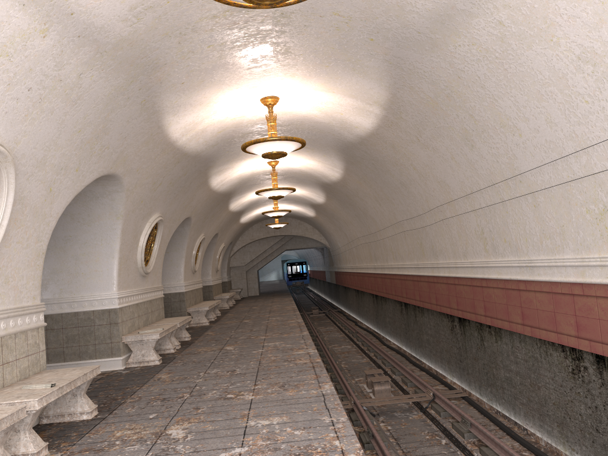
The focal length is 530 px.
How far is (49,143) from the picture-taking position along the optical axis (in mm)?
5191

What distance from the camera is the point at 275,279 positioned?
64.8 m

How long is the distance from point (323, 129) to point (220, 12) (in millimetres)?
4670

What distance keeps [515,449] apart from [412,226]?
5.31 metres

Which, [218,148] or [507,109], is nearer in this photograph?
[507,109]

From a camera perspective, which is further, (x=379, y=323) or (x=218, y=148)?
(x=379, y=323)

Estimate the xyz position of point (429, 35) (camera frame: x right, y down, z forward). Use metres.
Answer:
(1.25, -1.92, 5.25)

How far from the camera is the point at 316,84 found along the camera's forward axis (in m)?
7.54

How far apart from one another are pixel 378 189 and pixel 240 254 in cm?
1717

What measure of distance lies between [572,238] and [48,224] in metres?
5.53

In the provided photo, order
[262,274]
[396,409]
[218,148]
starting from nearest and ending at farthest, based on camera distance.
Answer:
[396,409] → [218,148] → [262,274]

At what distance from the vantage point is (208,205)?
14.2 meters

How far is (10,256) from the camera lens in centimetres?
511

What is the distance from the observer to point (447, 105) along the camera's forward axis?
6301 millimetres

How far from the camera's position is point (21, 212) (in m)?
5.19

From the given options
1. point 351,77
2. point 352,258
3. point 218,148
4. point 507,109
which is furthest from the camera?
point 352,258

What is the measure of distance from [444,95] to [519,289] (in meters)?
2.56

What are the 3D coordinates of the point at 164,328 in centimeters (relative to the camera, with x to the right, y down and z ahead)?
(-244, 177, 924)

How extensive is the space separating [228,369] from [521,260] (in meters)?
4.22

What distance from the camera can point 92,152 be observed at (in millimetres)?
6169

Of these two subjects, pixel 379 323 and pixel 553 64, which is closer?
pixel 553 64

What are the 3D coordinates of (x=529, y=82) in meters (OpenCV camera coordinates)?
(2.05, -1.32, 4.78)

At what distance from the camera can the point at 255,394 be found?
588 cm
